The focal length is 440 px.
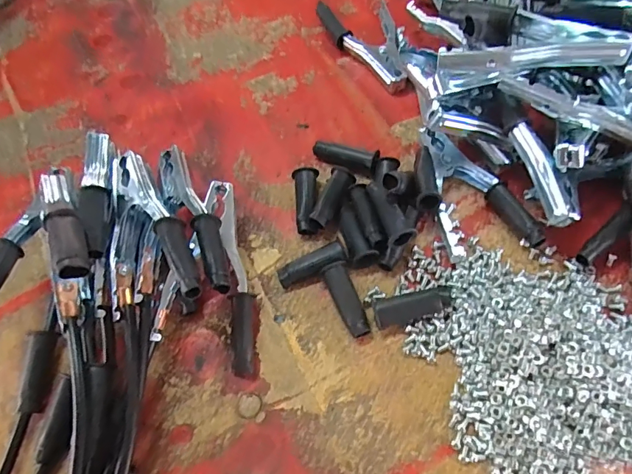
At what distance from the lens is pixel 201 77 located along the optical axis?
0.50 m

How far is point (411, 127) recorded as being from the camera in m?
0.45

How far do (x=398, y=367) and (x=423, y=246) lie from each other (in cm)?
10.6

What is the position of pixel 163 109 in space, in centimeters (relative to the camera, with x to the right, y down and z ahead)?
(-16.7, -14.0, 48.0)

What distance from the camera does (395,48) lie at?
1.557ft

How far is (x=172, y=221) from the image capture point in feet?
1.05

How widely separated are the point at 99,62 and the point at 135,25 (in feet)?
0.23

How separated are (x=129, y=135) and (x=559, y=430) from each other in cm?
47.1

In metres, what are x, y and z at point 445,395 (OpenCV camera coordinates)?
(0.097, 0.119, 0.327)

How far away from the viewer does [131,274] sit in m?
0.34

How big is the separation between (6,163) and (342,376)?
409 millimetres

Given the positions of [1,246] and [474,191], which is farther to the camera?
[474,191]

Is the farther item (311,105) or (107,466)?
(311,105)

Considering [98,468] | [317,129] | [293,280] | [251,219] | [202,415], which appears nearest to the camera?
[98,468]

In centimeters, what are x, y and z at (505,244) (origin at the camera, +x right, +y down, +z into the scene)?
(16.5, 0.7, 38.1)

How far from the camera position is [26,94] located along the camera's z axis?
0.51 meters

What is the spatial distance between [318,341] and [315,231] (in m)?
0.10

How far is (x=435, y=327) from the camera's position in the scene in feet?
1.12

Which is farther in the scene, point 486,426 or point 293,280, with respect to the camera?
point 293,280

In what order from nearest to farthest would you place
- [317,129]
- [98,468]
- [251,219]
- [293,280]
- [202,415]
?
[98,468], [202,415], [293,280], [251,219], [317,129]

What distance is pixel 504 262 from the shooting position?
37.2cm

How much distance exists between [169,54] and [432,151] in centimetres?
33.4

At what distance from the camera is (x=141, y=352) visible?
31.7 cm
